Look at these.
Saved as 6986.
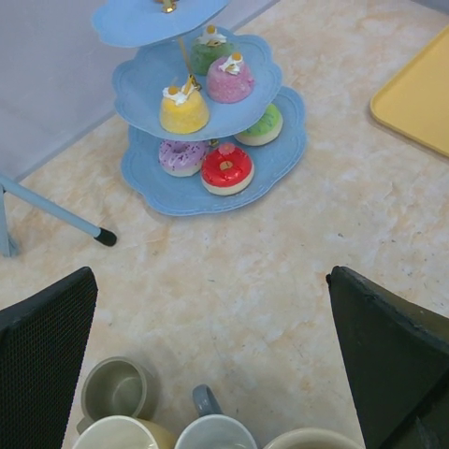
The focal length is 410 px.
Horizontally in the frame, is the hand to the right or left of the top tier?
right

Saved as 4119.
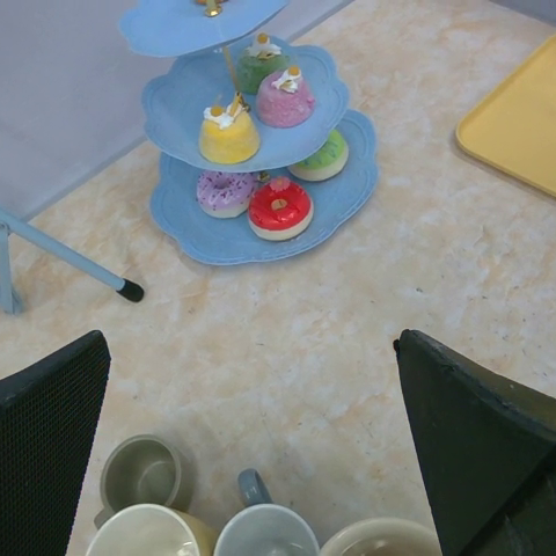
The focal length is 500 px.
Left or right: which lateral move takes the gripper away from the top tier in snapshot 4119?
right

